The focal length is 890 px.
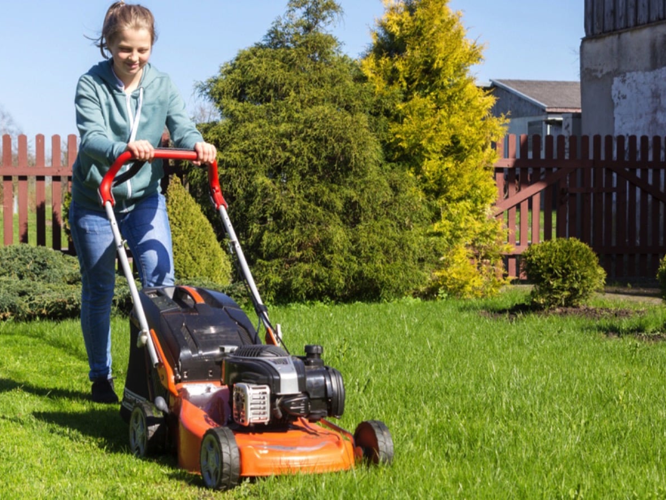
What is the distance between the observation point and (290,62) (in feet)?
32.6

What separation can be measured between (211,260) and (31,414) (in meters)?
4.90

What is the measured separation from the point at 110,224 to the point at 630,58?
49.8ft

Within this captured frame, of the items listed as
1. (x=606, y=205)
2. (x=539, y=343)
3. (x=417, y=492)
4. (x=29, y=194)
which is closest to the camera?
(x=417, y=492)

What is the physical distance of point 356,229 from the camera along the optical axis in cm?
944

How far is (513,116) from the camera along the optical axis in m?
36.6

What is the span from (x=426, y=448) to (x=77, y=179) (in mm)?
2186

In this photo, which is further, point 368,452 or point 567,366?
point 567,366

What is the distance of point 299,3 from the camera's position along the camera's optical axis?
32.7 ft

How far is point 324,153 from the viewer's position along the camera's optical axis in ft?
30.7

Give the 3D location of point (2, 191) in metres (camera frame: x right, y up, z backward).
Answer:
(-4.09, 0.72, -10.88)

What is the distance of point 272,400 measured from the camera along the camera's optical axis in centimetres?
328

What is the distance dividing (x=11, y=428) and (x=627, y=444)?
2.81 meters

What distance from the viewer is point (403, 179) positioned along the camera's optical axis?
9861 mm

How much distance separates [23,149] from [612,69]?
12.0 meters

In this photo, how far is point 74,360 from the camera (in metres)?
6.23

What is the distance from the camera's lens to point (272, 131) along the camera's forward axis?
372 inches

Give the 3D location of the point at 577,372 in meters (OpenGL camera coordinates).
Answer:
(1.45, -0.73, -5.38)

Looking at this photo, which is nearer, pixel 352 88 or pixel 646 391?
pixel 646 391

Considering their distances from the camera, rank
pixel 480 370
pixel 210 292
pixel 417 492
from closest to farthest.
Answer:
pixel 417 492 → pixel 210 292 → pixel 480 370

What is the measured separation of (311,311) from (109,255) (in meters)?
3.98

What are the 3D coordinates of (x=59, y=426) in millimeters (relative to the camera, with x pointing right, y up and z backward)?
(-1331, -859, -4292)

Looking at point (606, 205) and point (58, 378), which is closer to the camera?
point (58, 378)
